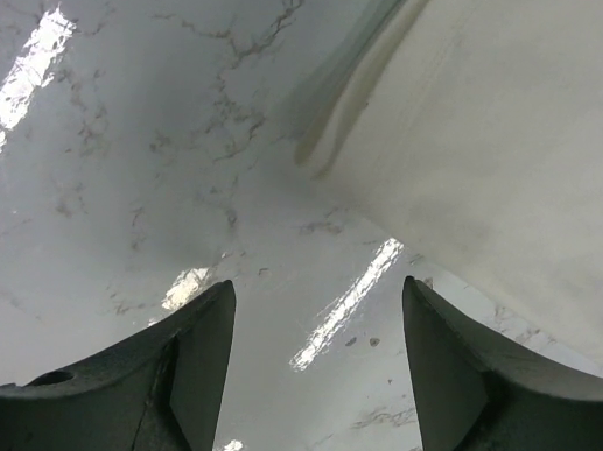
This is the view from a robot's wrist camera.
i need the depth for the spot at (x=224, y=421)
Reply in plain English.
From where the picture was taken, the spot at (x=224, y=421) is about 7.5 in away.
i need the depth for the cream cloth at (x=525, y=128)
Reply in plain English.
From where the picture was taken, the cream cloth at (x=525, y=128) is about 7.2 in away.
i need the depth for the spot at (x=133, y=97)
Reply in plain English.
From where the picture was taken, the spot at (x=133, y=97) is about 5.3 in away.
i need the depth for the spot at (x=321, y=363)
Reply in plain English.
From where the picture was taken, the spot at (x=321, y=363) is about 7.7 in away.
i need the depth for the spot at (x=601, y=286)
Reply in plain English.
From where the picture was taken, the spot at (x=601, y=286) is about 9.3 in away.
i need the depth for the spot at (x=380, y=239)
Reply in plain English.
From where the picture was taken, the spot at (x=380, y=239) is about 7.1 in away.
